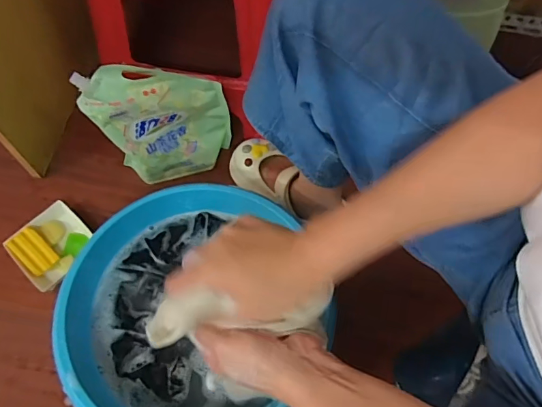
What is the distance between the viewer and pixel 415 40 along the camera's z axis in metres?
0.397

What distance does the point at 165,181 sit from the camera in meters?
0.838

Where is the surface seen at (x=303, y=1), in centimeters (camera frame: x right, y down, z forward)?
(2.8, -17.7, 39.3)

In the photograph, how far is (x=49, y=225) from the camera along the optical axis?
0.793m

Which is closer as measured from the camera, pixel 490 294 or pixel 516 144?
pixel 516 144

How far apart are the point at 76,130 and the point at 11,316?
1.197 ft

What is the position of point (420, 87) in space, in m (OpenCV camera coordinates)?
(0.132, -0.102, 0.401)

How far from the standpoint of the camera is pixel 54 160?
846 millimetres

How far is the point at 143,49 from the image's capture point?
905 mm

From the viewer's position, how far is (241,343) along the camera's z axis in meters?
0.360

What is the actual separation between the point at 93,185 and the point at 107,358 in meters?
0.345

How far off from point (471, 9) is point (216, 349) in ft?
2.070

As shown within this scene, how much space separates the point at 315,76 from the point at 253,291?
20.0cm

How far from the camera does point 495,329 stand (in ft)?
1.346

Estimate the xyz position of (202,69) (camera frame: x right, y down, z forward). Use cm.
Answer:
(-14.9, -29.2, 96.6)

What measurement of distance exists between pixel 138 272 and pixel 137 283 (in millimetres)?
16

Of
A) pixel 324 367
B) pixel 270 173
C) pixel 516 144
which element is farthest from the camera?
pixel 270 173

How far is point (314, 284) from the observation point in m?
0.353

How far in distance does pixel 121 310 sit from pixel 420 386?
0.452 m

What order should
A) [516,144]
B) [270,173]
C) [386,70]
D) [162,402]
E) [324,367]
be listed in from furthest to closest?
[270,173]
[162,402]
[386,70]
[324,367]
[516,144]

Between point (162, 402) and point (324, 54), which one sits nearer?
point (324, 54)

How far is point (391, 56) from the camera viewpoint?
39.4cm

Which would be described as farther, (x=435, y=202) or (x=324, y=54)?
(x=324, y=54)
